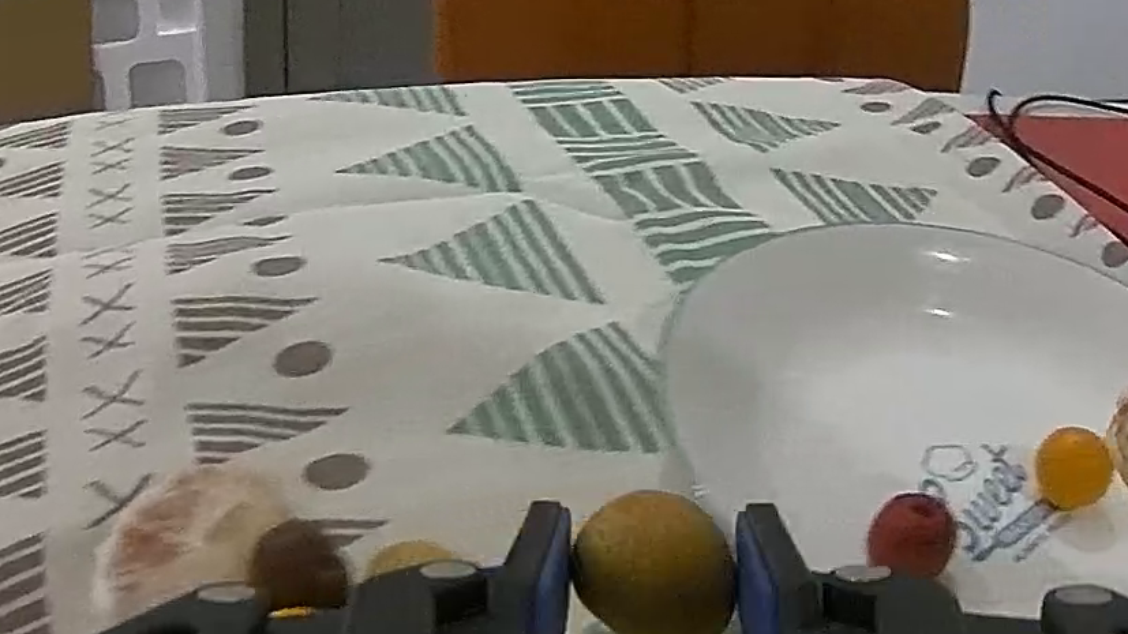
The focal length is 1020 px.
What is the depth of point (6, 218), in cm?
35.8
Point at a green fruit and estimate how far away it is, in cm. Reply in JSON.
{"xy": [651, 561], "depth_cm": 12.9}
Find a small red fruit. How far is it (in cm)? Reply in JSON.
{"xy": [915, 531], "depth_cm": 25.6}
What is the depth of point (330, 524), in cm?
25.9
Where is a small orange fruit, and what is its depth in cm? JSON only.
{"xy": [1075, 469], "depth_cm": 28.7}
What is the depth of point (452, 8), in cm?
64.7
